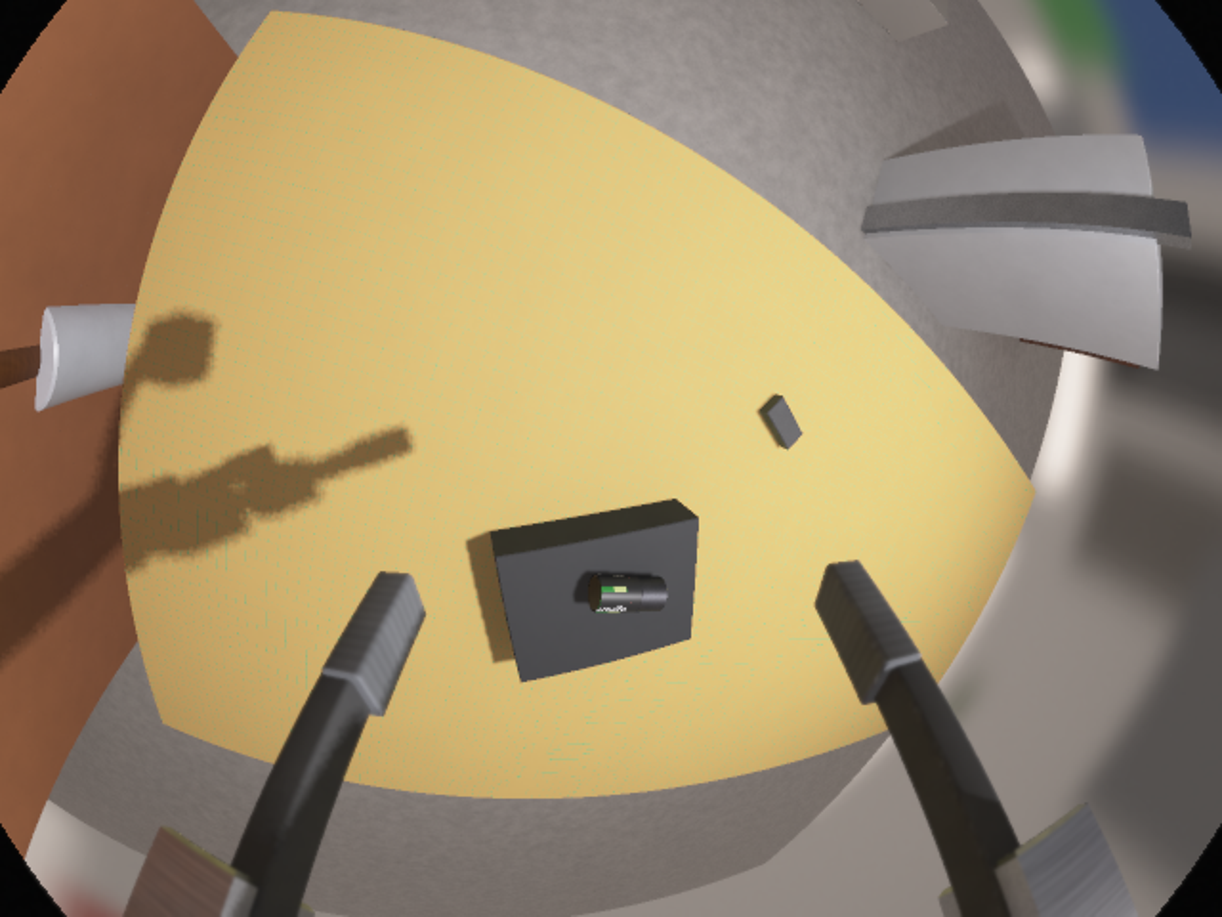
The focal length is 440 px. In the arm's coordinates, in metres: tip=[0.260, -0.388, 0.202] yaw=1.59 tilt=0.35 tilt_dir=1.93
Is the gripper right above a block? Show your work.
Block: pixel (781, 421)
Where the gripper would land: (507, 409)
Gap right in the picture: about 0.220 m
Gap up in the picture: about -0.026 m
Picture right, in the arm's axes = (cos(yaw), sin(yaw)) = (cos(1.59), sin(1.59)) = (-0.019, 1.000)
Picture up, in the arm's axes = (-sin(yaw), cos(yaw)) = (-1.000, -0.019)
Move = gap right * picture right + gap up * picture up = 0.220 * (-0.019, 1.000) + (-0.026) * (-1.000, -0.019) = (0.022, 0.220) m
New position = tip + move = (0.260, -0.388) + (0.022, 0.220) = (0.282, -0.168) m
Length of the move = sqrt(0.022^2 + 0.220^2) = 0.221 m
Lined up (within 0.02 m)? 0.221 >= 0.02, so no
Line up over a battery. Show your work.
Battery: pixel (627, 593)
Where the gripper would land: (507, 409)
Gap right in the picture: about 0.060 m
Gap up in the picture: about -0.117 m
Picture right, in the arm's axes = (cos(yaw), sin(yaw)) = (cos(1.59), sin(1.59)) = (-0.019, 1.000)
Picture up, in the arm's axes = (-sin(yaw), cos(yaw)) = (-1.000, -0.019)
Move = gap right * picture right + gap up * picture up = 0.060 * (-0.019, 1.000) + (-0.117) * (-1.000, -0.019) = (0.116, 0.062) m
New position = tip + move = (0.260, -0.388) + (0.116, 0.062) = (0.376, -0.326) m
Length of the move = sqrt(0.116^2 + 0.062^2) = 0.132 m
Lined up before moving (within 0.02 m)? 0.132 >= 0.02, so no
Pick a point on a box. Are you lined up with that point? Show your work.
Box: pixel (566, 570)
Where the gripper would land: (507, 409)
Gap right in the picture: about 0.024 m
Gap up in the picture: about -0.104 m
Picture right, in the arm's axes = (cos(yaw), sin(yaw)) = (cos(1.59), sin(1.59)) = (-0.019, 1.000)
Picture up, in the arm's axes = (-sin(yaw), cos(yaw)) = (-1.000, -0.019)
Move = gap right * picture right + gap up * picture up = 0.024 * (-0.019, 1.000) + (-0.104) * (-1.000, -0.019) = (0.104, 0.026) m
New position = tip + move = (0.260, -0.388) + (0.104, 0.026) = (0.364, -0.362) m
Length of the move = sqrt(0.104^2 + 0.026^2) = 0.107 m
Lined up (within 0.02 m)? 0.107 >= 0.02, so no
